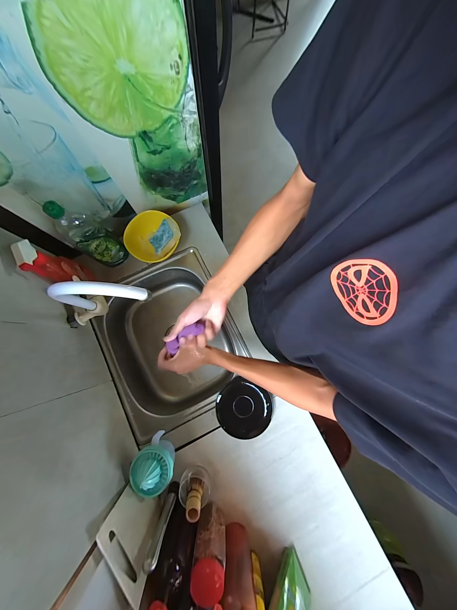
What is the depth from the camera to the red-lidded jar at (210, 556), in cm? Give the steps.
Edges: (212, 502), (205, 609)
True size across the line of sight ≈ 24.4 cm
Size in pixels = √((212 - 205)² + (609 - 502)²) = 107 px
Focal length ≈ 210 px
Depth = focal length · true size / size in pixels = 210 · 24.4 / 107 = 47.9 cm
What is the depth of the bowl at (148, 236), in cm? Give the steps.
Edges: (123, 236), (180, 236)
True size across the line of sight ≈ 17.9 cm
Size in pixels = 180 - 123 = 57 px
Depth = focal length · true size / size in pixels = 210 · 17.9 / 57 = 65.9 cm
